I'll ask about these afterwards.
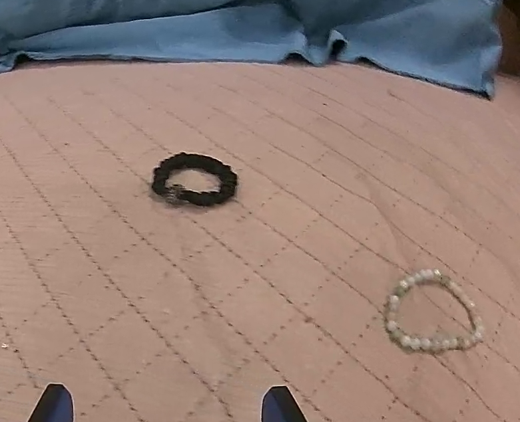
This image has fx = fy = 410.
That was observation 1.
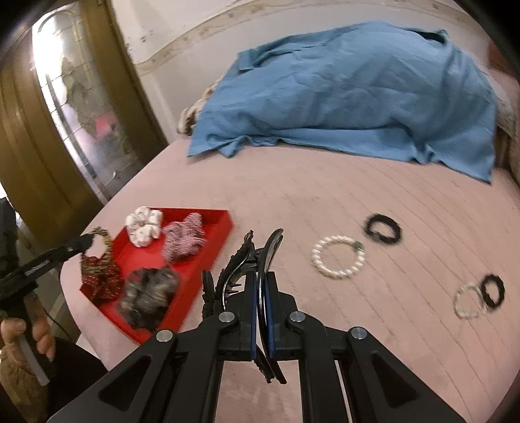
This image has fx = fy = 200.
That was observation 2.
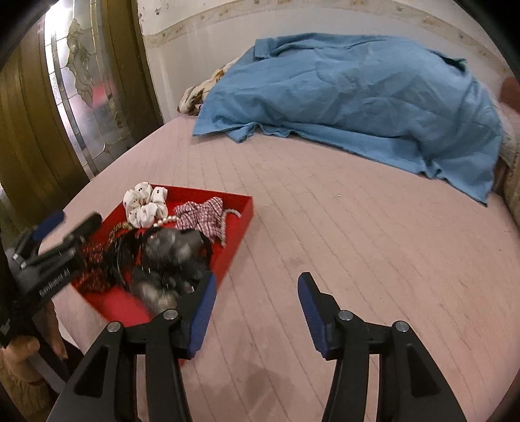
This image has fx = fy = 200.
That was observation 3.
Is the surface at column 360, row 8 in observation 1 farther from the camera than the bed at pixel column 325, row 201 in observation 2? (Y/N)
Y

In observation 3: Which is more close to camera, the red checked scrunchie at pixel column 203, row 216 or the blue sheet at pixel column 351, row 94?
The red checked scrunchie

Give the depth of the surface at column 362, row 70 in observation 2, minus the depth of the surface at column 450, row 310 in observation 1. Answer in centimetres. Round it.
10 cm

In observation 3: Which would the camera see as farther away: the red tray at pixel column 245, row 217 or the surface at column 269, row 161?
The surface at column 269, row 161

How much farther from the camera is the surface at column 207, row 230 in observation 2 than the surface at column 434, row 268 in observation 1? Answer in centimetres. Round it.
10 cm

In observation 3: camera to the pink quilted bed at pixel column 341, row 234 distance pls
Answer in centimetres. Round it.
Around 27 cm

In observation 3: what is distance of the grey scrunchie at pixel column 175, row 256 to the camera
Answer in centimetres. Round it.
Around 19 cm

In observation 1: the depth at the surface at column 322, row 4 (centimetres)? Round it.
Around 48 cm

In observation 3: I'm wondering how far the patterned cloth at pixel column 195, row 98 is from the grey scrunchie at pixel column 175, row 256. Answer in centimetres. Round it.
Around 69 cm

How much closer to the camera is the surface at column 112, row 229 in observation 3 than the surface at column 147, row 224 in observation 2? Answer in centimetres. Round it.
6 cm

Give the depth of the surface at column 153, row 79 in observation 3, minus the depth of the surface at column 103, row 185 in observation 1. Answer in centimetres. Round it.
55 cm

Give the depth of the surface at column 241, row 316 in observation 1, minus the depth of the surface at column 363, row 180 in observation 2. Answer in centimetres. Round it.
-13 cm

